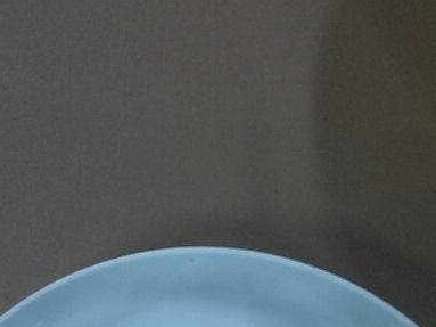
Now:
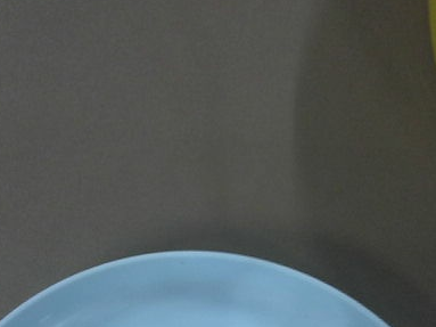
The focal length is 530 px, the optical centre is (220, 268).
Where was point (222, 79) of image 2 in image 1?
[234, 59]
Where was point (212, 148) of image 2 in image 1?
[223, 134]
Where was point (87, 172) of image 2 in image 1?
[87, 162]
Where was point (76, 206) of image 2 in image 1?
[76, 199]
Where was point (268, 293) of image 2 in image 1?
[285, 292]
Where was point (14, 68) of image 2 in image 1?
[8, 50]
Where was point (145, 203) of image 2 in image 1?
[150, 195]
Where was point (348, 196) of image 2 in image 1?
[372, 186]
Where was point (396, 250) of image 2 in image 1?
[425, 244]
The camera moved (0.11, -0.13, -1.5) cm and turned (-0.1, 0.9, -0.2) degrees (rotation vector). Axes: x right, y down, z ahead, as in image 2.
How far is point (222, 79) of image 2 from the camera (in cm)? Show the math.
In image 1: (234, 59)
Lens distortion: small
Without the rotation = (234, 59) rotated by (0.1, -0.9, 0.2) degrees = (226, 58)
Parallax in y = 58 - 79 = -21 px
Pixels from centre = 58 - 268 = -210 px
Depth = (focal length * move down - pixels from centre * move ahead) / parallax = (530 * (-0.13) - (-210) * (-1.5)) / (-21) = (-68.9 - 315) / (-21) = -383.9 / (-21) = 18.3 cm
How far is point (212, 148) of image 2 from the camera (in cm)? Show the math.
In image 1: (223, 134)
Lens distortion: small
Without the rotation = (223, 134) rotated by (0.1, -0.9, 0.2) degrees = (215, 133)
Parallax in y = 133 - 148 = -15 px
Pixels from centre = 133 - 268 = -135 px
Depth = (focal length * move down - pixels from centre * move ahead) / parallax = (530 * (-0.13) - (-135) * (-1.5)) / (-15) = (-68.9 - 202.5) / (-15) = -271.4 / (-15) = 18.1 cm
